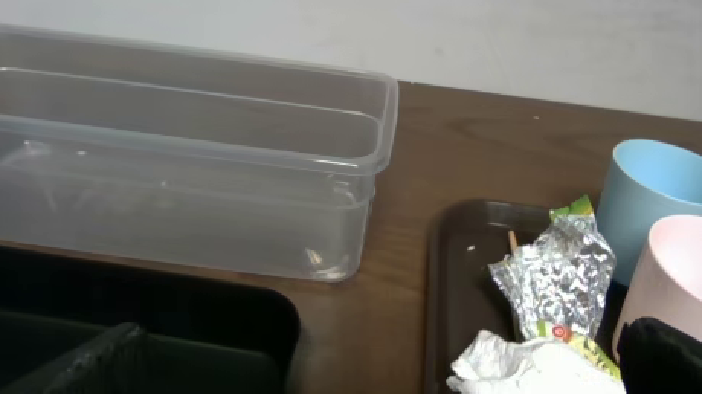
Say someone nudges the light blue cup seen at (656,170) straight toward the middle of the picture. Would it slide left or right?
left

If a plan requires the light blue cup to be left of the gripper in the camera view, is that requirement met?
no

